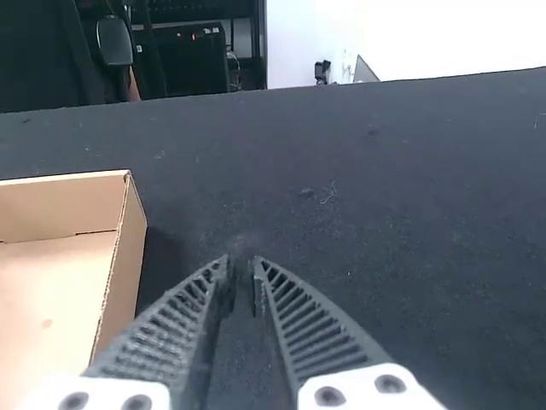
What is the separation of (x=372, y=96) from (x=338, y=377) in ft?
1.151

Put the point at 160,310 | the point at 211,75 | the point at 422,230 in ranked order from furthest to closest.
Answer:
the point at 211,75
the point at 422,230
the point at 160,310

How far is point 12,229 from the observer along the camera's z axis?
0.861 ft

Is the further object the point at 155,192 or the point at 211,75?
the point at 211,75

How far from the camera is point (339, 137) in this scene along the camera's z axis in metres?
0.342

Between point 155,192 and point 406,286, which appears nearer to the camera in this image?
point 406,286

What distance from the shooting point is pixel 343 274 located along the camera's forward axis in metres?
0.245

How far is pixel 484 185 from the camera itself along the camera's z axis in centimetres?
29.3

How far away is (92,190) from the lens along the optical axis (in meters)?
0.244

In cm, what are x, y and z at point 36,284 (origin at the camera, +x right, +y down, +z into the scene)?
(-14.7, 5.2, 24.7)

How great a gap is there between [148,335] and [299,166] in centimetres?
23.9

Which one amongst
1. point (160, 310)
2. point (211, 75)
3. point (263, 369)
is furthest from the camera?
point (211, 75)

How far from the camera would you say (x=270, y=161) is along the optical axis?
324 mm

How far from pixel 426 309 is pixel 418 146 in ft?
0.506

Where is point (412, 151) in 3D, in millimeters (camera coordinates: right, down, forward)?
(121, -42, 325)

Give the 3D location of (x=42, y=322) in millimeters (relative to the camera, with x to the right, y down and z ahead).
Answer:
(-132, 71, 228)

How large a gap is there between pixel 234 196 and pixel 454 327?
0.558 feet

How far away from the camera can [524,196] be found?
0.283 m

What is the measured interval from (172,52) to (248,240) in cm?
94.2

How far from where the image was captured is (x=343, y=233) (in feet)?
0.877

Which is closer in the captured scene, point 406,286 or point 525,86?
point 406,286

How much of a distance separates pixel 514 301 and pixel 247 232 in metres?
0.168

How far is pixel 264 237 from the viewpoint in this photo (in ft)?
0.879
